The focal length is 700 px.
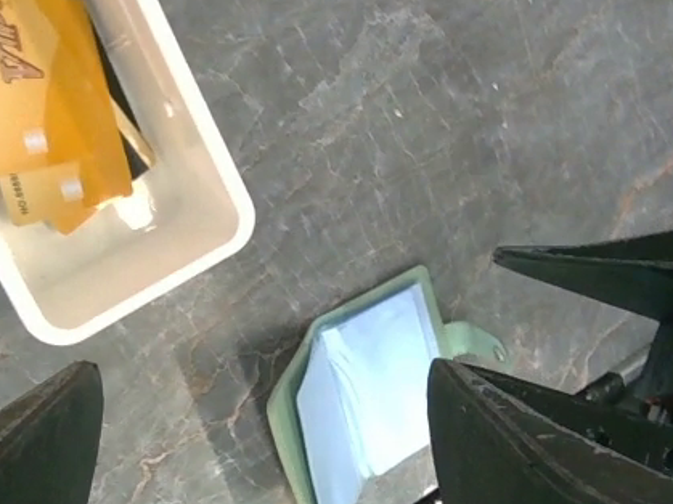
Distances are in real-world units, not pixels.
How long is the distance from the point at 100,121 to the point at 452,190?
210 mm

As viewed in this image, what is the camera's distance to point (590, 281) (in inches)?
12.19

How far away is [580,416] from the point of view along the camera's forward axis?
26.2 cm

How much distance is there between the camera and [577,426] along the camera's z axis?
0.26 m

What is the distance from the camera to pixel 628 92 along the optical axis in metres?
0.49

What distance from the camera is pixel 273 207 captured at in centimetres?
35.4

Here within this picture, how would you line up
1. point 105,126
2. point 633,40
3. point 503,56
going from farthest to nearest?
point 633,40
point 503,56
point 105,126

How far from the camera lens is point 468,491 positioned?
0.12 m

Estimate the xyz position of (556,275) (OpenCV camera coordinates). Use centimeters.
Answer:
(9.6, 1.1, 31.8)

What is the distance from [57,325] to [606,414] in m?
0.20

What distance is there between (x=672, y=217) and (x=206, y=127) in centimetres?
38.9

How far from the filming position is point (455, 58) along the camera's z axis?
1.333 ft

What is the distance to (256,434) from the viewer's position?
14.20 inches

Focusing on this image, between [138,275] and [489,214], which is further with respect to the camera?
[489,214]

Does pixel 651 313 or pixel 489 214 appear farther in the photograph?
pixel 489 214

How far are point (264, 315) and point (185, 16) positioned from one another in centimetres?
15.0

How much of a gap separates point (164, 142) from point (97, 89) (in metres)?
0.04

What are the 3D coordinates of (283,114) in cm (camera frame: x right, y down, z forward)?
(-2.8, -6.9, 35.2)

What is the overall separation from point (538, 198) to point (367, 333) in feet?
0.50

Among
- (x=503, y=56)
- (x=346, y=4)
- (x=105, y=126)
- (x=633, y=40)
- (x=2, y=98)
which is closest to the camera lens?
(x=2, y=98)

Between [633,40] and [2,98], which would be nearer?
[2,98]

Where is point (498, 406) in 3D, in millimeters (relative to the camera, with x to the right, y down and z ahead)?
(25, 25, 111)

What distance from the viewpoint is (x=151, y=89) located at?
28.3cm
